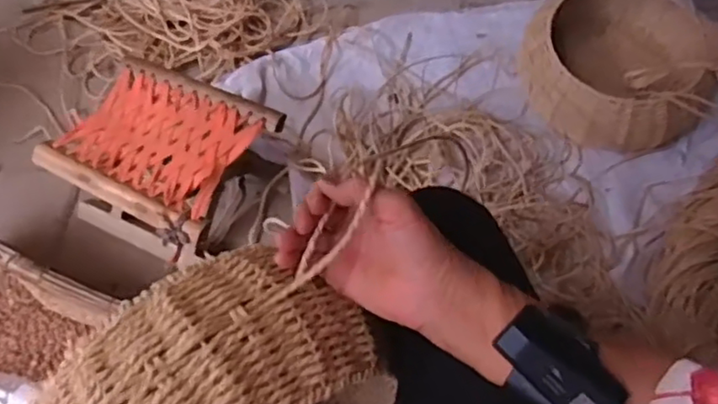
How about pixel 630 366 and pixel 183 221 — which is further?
pixel 183 221

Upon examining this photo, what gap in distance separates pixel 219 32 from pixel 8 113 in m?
0.43

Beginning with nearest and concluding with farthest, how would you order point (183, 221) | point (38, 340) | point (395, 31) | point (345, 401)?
point (345, 401) → point (183, 221) → point (38, 340) → point (395, 31)

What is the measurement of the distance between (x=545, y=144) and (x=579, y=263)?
254 millimetres

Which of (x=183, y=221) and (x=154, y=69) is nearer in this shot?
(x=183, y=221)

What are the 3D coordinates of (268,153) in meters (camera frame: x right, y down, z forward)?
(-0.154, -0.084, 1.071)

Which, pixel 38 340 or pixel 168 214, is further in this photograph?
pixel 38 340

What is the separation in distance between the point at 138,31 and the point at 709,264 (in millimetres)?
1063

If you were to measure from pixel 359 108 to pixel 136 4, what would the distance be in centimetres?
50.8

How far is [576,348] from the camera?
1.206 feet

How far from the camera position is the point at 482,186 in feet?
3.46

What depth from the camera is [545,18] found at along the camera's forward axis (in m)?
1.08

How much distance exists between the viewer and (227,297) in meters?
0.42

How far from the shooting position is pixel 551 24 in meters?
1.08

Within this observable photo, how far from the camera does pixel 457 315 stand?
1.376 feet

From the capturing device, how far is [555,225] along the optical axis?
1.04 metres

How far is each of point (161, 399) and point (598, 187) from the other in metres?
0.92

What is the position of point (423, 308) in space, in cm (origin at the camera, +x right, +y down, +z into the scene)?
(4.3, 6.9, 42.8)

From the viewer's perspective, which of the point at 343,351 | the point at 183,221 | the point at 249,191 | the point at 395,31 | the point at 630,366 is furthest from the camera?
the point at 395,31

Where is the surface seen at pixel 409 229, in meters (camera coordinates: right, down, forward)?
(0.033, 0.017, 0.416)

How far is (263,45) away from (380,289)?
87.8 cm

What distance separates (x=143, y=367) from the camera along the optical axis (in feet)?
1.27

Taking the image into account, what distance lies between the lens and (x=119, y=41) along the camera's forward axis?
47.38 inches
